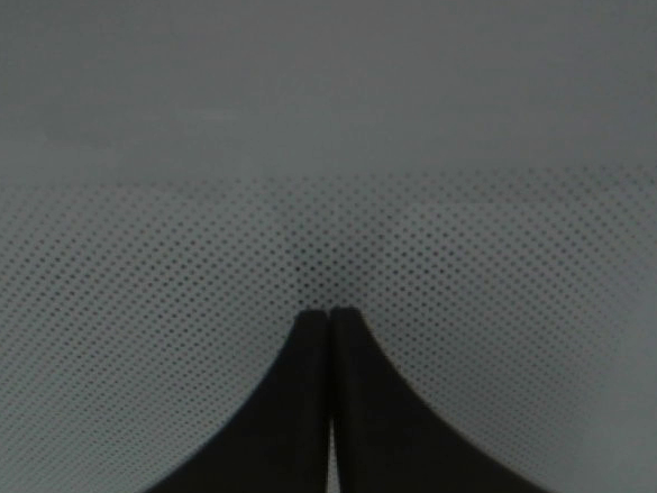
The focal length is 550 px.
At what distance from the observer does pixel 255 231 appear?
12.9 centimetres

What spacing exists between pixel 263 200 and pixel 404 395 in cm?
5.9

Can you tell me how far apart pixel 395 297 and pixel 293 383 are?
0.053 m

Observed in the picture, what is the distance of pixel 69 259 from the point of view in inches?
5.08

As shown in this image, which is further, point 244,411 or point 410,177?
point 410,177

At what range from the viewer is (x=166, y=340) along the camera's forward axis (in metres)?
0.140

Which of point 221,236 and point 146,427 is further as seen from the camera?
point 146,427

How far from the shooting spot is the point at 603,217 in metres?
0.129

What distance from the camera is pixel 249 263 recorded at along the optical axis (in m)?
0.132

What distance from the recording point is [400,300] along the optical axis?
0.137 m

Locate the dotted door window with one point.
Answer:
(332,202)

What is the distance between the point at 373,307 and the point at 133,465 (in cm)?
7.9

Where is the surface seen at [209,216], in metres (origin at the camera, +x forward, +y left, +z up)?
(0.127, 0.027, 0.007)

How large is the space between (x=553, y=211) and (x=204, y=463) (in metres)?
0.096

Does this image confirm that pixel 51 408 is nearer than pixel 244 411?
No

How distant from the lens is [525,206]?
5.03 inches

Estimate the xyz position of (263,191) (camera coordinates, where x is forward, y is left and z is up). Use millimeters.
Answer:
(125, 15, 12)

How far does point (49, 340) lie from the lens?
0.451ft
